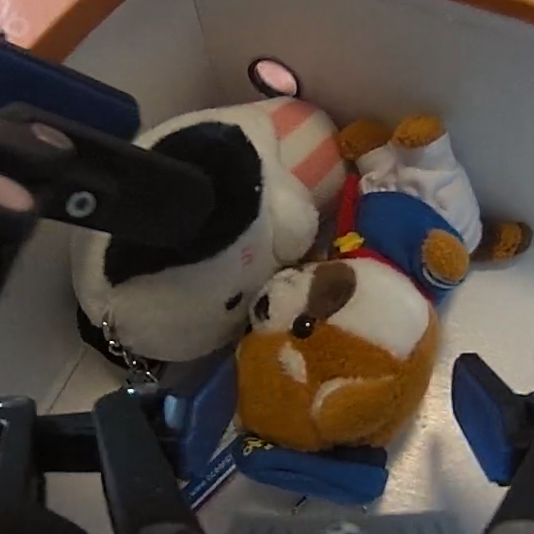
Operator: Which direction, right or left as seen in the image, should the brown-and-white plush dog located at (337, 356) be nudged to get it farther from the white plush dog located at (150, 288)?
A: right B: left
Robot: A
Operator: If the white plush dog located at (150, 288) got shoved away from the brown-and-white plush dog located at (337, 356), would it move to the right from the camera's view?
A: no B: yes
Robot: A
